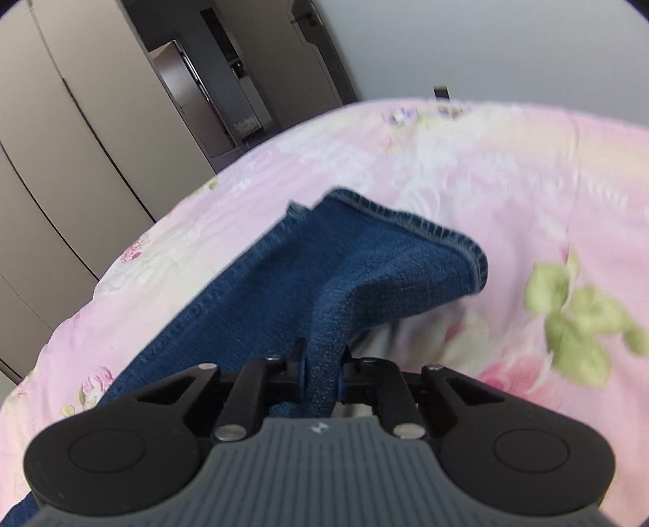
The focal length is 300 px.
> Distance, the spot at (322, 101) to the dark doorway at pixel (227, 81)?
roughly 2334mm
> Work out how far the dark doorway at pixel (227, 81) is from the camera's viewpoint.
roughly 3257mm
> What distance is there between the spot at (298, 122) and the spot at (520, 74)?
roughly 1590mm
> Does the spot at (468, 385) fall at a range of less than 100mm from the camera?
yes
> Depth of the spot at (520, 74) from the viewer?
roughly 933mm
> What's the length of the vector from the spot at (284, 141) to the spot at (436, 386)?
roughly 544mm
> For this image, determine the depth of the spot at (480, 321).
roughly 166mm
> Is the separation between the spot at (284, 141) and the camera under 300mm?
no
